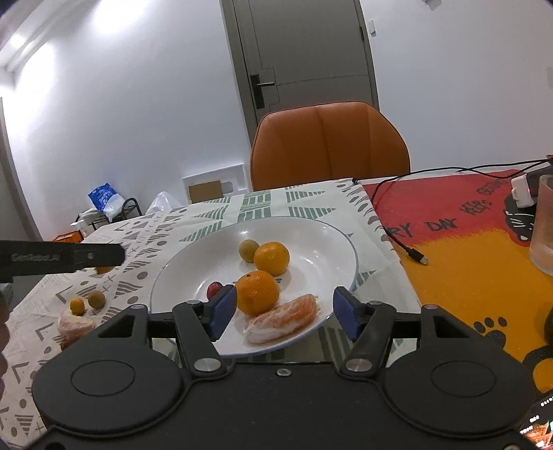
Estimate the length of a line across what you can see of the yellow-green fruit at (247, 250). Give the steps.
True span ~ 2.5 cm
Endpoints: (244, 260), (251, 240)
Span in the image = sqrt((251 - 244)**2 + (260 - 240)**2) = 21 px
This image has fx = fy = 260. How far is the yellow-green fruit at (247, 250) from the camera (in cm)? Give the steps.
Distance from the camera = focal length * true span / span in the image = 260 * 2.5 / 21 = 31.0 cm
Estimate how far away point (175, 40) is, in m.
1.269
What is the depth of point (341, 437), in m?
0.035
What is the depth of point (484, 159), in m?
0.650
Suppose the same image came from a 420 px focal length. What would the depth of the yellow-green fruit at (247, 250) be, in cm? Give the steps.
Distance from the camera = focal length * true span / span in the image = 420 * 2.5 / 21 = 50.0 cm
